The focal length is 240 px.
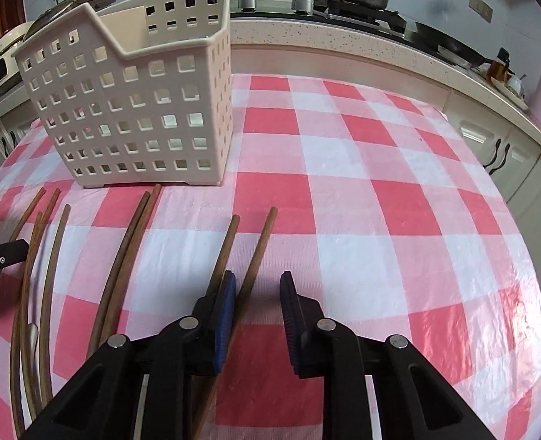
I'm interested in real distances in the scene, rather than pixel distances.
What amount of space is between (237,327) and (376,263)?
0.10m

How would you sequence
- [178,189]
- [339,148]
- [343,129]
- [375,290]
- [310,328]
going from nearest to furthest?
[310,328], [375,290], [178,189], [339,148], [343,129]

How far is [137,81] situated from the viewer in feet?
0.33

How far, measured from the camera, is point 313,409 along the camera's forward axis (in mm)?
91

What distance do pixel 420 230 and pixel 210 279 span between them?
0.524 feet

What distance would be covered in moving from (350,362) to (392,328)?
0.08 m

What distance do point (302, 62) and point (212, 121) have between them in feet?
0.92

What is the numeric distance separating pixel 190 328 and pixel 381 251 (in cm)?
13.1

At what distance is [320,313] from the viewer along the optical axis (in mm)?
85

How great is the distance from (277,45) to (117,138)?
0.29m

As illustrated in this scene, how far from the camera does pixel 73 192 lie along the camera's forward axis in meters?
0.17

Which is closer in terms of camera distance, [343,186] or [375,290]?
[375,290]

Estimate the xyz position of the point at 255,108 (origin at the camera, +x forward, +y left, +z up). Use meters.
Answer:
(0.257, 0.016, 0.130)

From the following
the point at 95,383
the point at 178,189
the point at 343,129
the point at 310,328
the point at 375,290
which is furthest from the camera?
the point at 343,129

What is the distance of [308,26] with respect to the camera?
0.847 feet

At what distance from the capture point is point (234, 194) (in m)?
0.17

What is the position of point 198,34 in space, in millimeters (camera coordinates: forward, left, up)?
(137, 53, 145)

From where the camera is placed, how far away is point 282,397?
9.5cm

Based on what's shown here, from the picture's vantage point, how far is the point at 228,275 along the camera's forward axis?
0.12 metres

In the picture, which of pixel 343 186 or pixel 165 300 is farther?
pixel 343 186

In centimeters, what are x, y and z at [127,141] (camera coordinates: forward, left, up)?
(13.5, 9.7, 5.5)

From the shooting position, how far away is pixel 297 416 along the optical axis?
0.09m

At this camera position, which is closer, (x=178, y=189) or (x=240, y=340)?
(x=240, y=340)
